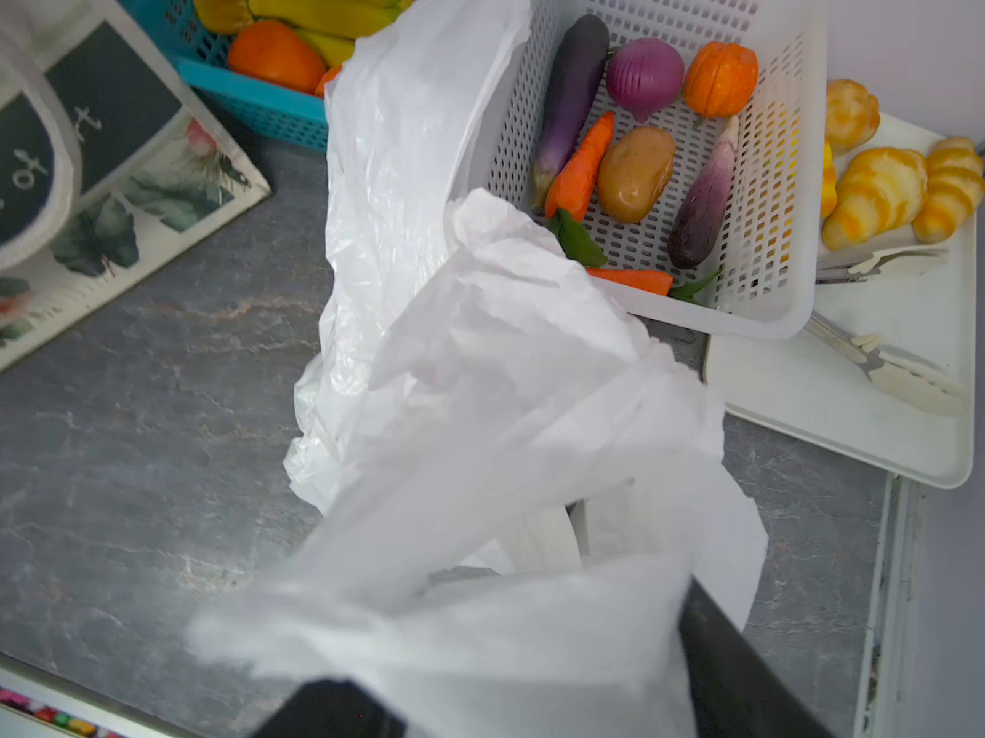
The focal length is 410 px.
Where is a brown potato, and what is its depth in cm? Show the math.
Pixel: (635, 173)
Edges: (607, 154), (663, 190)
Apparent span = √((663 - 607)² + (190 - 154)²) = 67 px
Real span ≈ 5.9 cm
Distance = focal length × real span / apparent span = 410 × 5.9 / 67 = 36.1 cm
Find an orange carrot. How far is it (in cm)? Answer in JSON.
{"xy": [577, 170], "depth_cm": 38.1}
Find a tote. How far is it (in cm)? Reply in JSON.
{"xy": [104, 235], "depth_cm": 31.7}
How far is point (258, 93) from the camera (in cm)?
29.5
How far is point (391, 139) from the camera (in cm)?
16.6
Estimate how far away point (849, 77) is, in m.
0.472
